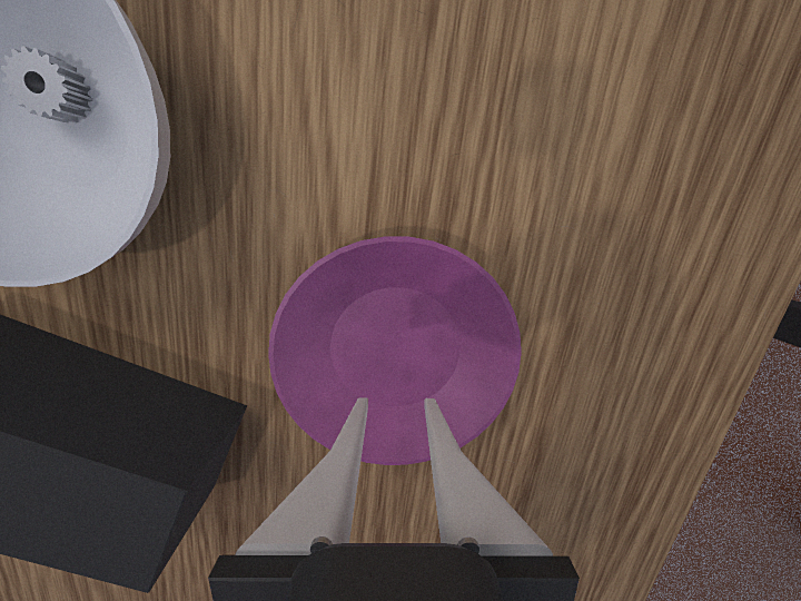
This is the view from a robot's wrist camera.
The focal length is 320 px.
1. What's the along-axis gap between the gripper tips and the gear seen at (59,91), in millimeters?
Approximately 53 mm.
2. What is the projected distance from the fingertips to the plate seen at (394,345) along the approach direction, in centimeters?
Roughly 7.5 cm.
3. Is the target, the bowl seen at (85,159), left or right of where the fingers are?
Left!
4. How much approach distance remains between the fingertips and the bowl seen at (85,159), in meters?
About 0.068 m, forward only.
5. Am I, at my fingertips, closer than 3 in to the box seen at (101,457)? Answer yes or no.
No
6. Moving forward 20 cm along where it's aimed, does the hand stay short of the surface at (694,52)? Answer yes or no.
No
